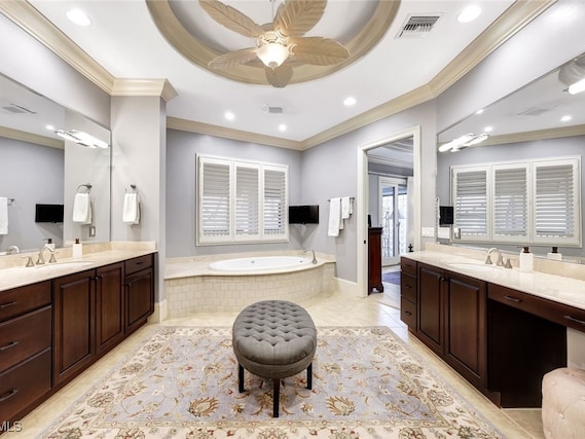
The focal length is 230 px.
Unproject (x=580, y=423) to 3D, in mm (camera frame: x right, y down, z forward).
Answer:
(1337, 951, 1173)

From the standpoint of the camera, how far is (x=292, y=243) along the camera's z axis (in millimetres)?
4871

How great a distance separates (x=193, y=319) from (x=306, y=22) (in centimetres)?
324

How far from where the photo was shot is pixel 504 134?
2139 millimetres

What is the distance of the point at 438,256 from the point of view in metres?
2.59

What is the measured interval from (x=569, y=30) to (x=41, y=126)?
408 centimetres

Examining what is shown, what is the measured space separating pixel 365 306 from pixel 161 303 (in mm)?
2765

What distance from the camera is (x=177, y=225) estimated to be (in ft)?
12.3

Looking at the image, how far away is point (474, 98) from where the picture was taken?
2.41 m

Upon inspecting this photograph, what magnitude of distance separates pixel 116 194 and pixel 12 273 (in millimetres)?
1392

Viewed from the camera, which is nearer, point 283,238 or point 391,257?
point 283,238

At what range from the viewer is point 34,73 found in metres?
1.87

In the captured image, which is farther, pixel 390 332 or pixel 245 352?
pixel 390 332

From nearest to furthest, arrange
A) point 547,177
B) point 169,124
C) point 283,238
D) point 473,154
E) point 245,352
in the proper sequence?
point 245,352
point 547,177
point 473,154
point 169,124
point 283,238

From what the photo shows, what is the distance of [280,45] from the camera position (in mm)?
1717

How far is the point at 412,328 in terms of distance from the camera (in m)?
2.59

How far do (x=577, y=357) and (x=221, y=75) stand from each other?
3750 mm

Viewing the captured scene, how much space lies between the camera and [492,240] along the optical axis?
2256 millimetres

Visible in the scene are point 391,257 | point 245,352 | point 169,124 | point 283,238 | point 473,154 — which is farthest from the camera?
point 391,257

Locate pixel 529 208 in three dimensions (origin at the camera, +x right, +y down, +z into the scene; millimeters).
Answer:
(1876, -90, 1973)

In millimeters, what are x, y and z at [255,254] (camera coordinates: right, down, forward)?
(-730, 669, 4433)

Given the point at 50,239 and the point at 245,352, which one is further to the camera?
the point at 50,239

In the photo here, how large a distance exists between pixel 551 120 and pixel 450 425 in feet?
7.23
